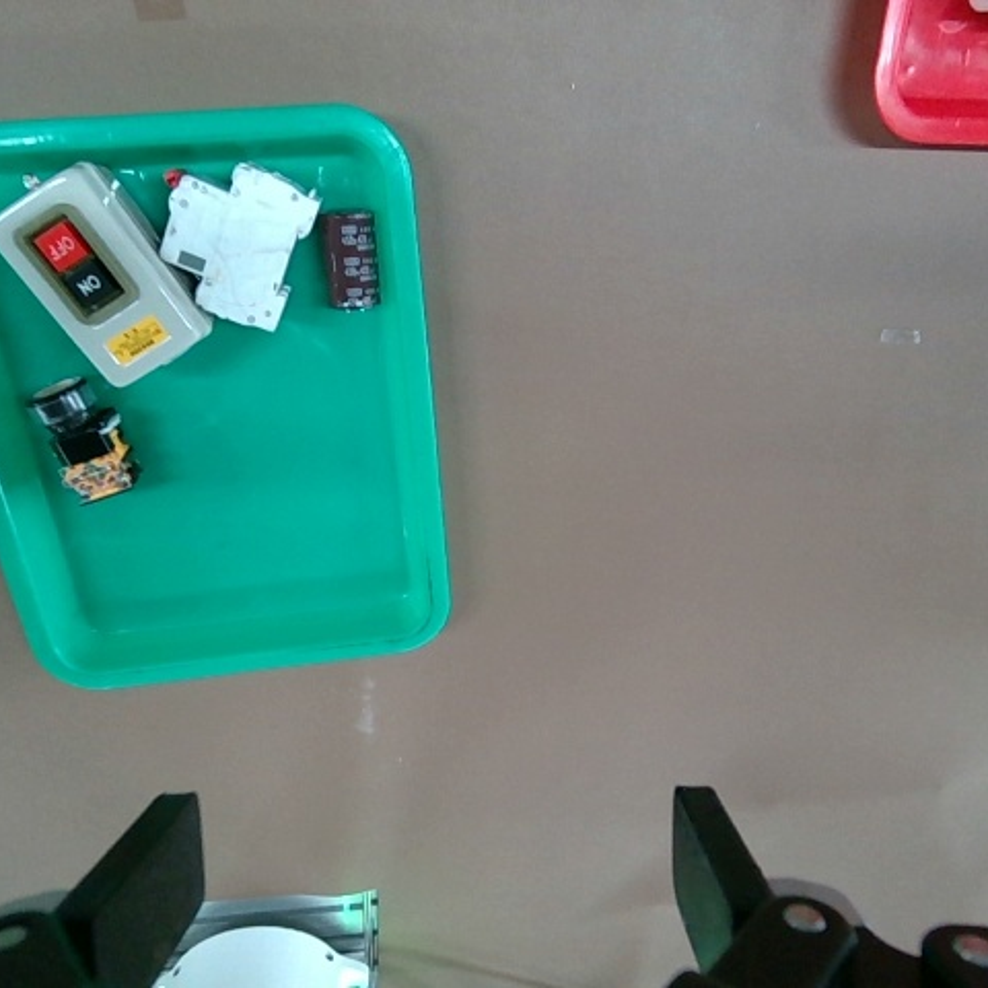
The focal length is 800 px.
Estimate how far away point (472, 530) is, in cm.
53.8
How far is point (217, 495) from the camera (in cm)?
49.9
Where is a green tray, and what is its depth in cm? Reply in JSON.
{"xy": [276, 536], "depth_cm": 51.7}
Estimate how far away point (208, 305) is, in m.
0.418
